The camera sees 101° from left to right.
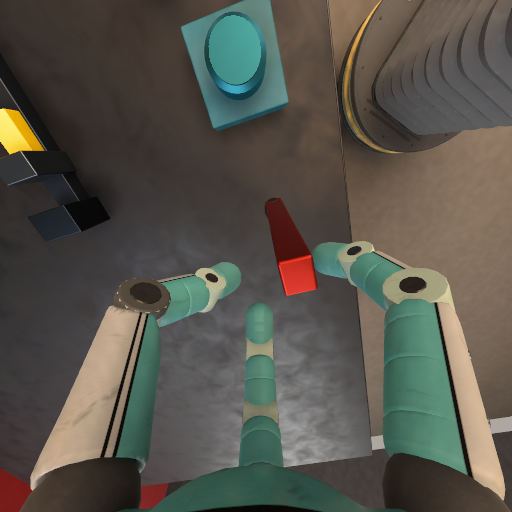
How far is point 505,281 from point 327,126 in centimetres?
197.0

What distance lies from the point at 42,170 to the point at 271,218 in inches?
12.25

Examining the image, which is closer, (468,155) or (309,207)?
(309,207)

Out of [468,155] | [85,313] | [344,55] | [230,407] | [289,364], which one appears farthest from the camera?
[468,155]

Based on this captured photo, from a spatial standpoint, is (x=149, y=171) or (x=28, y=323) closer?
(x=149, y=171)

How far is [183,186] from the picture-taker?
1.104 feet

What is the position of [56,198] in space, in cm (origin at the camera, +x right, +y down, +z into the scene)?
(-30.3, -8.7, 32.0)

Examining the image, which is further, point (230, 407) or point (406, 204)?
point (406, 204)

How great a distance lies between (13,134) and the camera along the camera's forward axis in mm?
266

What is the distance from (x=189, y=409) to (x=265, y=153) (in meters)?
0.690

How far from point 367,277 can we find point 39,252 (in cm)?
53.6

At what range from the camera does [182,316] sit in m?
0.088

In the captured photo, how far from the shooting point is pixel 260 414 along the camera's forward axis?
4.15 inches

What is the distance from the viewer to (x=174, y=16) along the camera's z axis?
0.826 feet

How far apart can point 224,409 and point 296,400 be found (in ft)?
0.680

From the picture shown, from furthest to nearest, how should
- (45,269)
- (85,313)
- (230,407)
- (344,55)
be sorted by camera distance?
(344,55) > (230,407) > (85,313) > (45,269)

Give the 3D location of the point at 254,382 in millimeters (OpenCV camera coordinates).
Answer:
(-1, 69, 115)

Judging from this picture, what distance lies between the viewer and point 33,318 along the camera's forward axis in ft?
1.494

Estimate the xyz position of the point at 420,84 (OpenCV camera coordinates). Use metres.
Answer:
(0.443, -0.462, 0.568)

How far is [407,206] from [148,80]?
136.4 centimetres

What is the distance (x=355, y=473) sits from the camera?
7.518ft

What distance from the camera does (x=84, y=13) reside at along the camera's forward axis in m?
0.250

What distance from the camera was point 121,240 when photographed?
37.7cm
